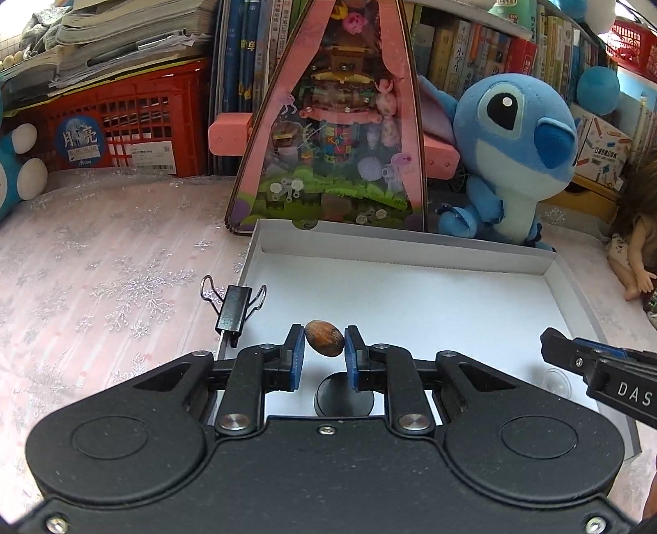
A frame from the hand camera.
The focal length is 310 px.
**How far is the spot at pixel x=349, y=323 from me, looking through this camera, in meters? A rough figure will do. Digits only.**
0.21

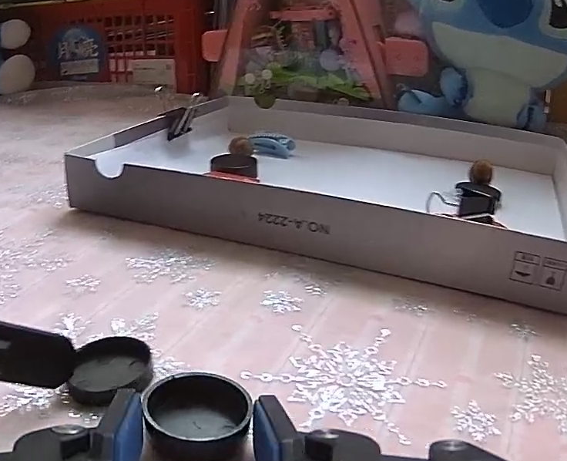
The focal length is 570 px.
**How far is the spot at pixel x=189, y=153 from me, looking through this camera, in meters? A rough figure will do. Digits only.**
0.44

